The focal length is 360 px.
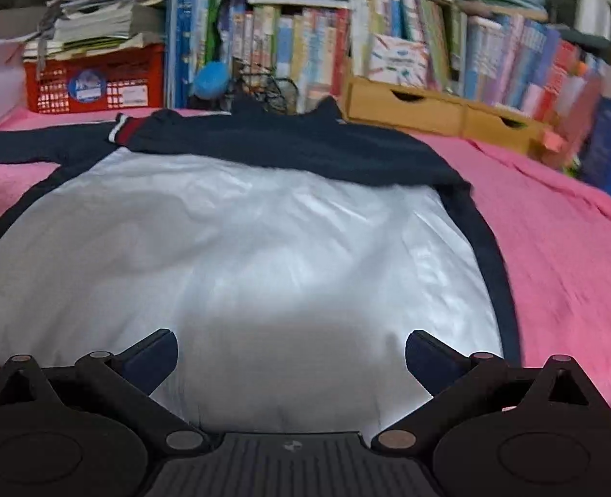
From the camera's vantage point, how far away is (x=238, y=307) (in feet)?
0.611

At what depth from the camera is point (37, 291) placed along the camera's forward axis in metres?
0.181

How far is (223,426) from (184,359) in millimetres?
42

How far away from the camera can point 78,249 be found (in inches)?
8.24

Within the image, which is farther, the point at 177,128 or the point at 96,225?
the point at 177,128

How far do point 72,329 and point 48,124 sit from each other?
59.8cm

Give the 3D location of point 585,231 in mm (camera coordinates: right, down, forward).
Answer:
(370, -23, 377)

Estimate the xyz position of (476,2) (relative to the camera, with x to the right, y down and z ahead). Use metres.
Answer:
(0.354, -0.501, 0.561)

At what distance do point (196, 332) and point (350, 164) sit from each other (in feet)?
0.858

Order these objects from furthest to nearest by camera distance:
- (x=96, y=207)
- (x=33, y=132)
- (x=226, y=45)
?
(x=226, y=45) → (x=33, y=132) → (x=96, y=207)

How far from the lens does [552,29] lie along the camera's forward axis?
1.774ft

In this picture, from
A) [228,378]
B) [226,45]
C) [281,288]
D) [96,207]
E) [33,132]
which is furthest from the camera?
[226,45]

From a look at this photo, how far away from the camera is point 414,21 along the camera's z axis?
0.611 m

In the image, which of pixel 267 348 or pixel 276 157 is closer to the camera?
pixel 267 348

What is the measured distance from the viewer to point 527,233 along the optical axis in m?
0.343

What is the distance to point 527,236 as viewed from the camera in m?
0.340

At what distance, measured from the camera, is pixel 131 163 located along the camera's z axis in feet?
1.100

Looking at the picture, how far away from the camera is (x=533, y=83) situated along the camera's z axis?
0.613m

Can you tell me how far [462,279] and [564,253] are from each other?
0.193 m

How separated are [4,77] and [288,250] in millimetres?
779

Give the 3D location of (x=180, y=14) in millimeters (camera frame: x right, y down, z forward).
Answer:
(-232, -444, 559)

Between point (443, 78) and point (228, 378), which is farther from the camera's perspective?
point (443, 78)

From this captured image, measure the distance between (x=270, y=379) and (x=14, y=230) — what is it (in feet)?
0.734
